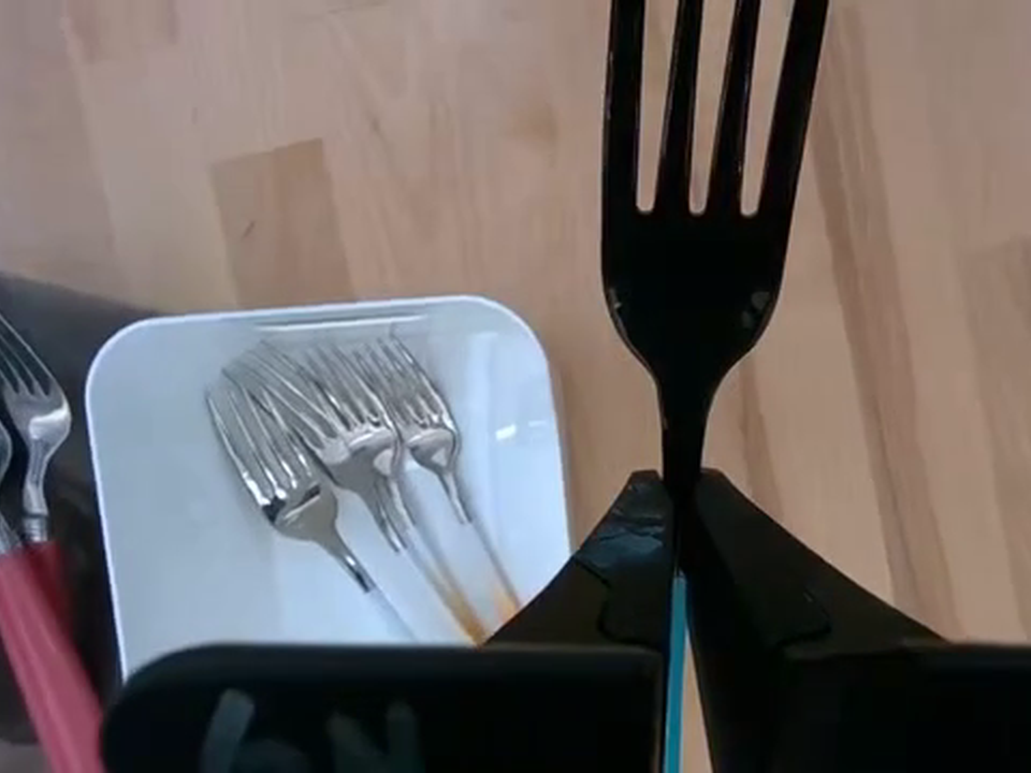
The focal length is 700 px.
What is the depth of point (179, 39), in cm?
27.2
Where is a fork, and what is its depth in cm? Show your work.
Pixel: (690, 260)
Endpoints: (603, 244), (782, 264)
Span in the image = √((782 - 603)² + (264 - 244)²) = 180 px
Actual span ≈ 2.6 cm
Distance = focal length · actual span / span in the image = 700 · 2.6 / 180 = 10.1 cm
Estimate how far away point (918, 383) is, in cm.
26.6
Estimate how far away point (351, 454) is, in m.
0.266
